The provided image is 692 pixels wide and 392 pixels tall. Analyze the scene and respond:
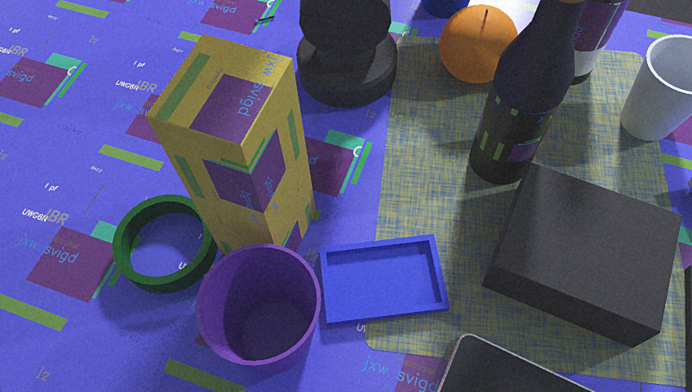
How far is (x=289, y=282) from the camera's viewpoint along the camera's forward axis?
1.466 feet

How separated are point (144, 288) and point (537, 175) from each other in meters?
0.370

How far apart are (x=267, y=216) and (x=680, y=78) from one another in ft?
1.457

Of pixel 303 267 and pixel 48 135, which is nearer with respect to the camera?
pixel 303 267

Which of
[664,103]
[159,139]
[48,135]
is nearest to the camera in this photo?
[159,139]

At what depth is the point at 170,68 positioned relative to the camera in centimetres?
62.8

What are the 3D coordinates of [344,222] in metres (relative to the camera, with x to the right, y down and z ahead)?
(-0.001, 0.026, 0.524)

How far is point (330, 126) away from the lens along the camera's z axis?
22.91 inches

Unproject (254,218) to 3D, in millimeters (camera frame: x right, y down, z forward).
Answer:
(-69, 17, 404)

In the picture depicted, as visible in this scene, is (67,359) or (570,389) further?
(67,359)

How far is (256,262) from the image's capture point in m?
0.428

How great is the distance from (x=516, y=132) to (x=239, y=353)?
297 mm

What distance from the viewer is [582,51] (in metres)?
0.556

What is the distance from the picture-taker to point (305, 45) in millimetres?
593

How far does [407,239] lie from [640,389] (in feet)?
0.745

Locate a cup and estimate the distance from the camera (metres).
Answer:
(657, 97), 0.506 metres

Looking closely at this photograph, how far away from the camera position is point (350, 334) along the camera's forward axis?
0.471 metres

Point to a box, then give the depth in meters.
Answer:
[586, 256], 0.448 meters

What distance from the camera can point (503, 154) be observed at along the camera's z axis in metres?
0.496
